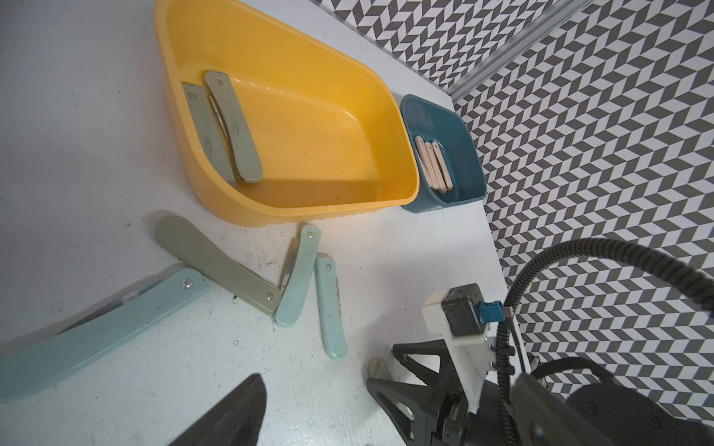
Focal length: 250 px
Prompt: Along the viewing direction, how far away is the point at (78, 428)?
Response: From where the picture was taken, the point at (78, 428) is about 137mm away.

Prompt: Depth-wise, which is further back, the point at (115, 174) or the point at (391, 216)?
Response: Seen from the camera, of the point at (115, 174) and the point at (391, 216) the further one is the point at (391, 216).

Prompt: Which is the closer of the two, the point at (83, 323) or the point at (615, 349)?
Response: Between the point at (83, 323) and the point at (615, 349), the one more in the foreground is the point at (83, 323).

